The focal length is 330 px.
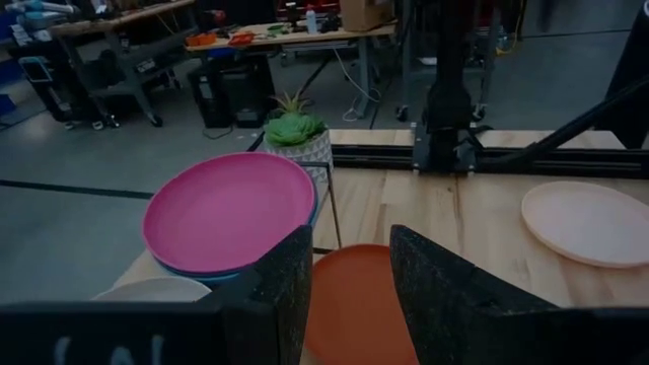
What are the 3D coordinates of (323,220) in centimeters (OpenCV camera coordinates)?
(-0.6, 6.7, 63.3)

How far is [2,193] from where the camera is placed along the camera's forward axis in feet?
9.265

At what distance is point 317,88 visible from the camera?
3773mm

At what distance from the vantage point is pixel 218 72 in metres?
3.154

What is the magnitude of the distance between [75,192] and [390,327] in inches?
122.21

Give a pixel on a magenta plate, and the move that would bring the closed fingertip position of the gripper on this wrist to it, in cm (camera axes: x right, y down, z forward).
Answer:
(228, 211), offset (-12.9, 1.2, 28.6)

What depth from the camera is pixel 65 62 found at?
138.68 inches

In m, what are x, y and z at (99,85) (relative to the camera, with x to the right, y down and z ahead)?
(-2.516, -1.107, 3.598)

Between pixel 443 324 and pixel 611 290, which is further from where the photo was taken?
pixel 611 290

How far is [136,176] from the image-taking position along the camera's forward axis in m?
2.760

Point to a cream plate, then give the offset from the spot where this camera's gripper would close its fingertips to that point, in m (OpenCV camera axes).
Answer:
(588, 221), offset (0.418, 0.040, 0.422)

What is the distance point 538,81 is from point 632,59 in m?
2.559

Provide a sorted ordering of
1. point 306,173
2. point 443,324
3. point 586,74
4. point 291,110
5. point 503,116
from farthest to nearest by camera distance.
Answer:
point 586,74
point 503,116
point 291,110
point 306,173
point 443,324

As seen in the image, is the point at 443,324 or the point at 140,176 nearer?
the point at 443,324

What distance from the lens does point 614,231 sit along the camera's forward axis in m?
0.508

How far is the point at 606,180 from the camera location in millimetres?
611

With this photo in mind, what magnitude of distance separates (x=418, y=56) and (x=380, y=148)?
2600mm

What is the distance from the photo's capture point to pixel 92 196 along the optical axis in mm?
2566

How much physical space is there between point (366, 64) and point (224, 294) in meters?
3.309
